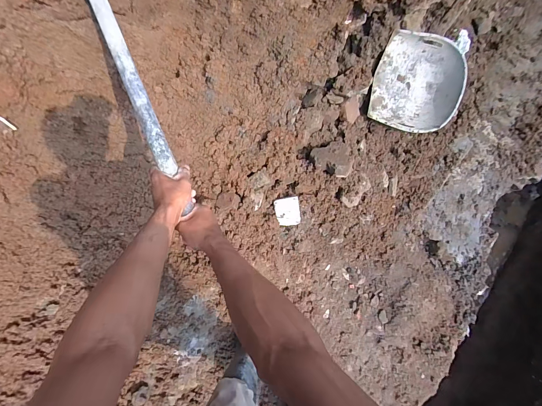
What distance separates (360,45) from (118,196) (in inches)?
42.63

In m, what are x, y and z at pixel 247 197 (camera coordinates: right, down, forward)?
(-0.083, -0.021, 1.051)

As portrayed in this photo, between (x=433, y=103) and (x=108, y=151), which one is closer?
(x=108, y=151)

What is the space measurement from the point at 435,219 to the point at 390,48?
898 mm

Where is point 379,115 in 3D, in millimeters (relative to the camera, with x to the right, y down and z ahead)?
(460, -373, 1235)

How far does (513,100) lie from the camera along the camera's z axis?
5.353ft

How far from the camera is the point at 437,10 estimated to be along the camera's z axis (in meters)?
1.210

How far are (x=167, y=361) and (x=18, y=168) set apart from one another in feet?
2.742

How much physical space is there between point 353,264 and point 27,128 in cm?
129.8

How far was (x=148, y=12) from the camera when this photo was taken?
79.4cm

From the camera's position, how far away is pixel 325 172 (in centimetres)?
113.0

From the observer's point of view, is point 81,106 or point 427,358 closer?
point 81,106

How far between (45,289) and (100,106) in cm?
67.6

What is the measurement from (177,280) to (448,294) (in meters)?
1.259

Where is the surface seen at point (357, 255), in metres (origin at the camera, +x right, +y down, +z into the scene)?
(0.395, 0.242, 1.329)

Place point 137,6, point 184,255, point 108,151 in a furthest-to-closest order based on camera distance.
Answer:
point 184,255
point 108,151
point 137,6

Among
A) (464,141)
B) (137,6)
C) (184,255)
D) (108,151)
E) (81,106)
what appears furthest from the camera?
(464,141)

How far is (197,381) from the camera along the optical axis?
1.150 metres

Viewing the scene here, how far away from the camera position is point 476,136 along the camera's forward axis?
1579 millimetres

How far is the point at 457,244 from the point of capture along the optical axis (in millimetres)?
1522

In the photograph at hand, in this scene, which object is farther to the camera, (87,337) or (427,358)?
(427,358)

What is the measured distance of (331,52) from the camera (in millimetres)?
1038

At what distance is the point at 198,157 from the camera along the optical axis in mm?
1045
